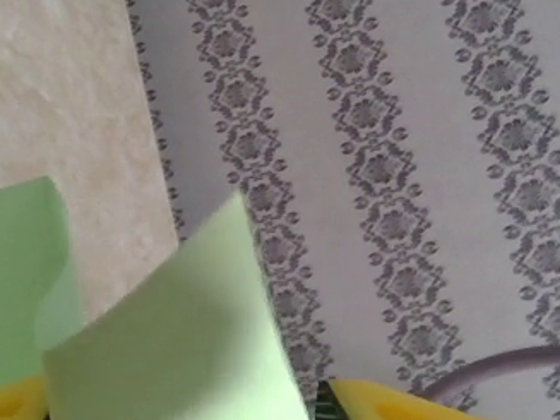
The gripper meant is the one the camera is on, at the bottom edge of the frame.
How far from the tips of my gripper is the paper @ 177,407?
approximately 0.012 m
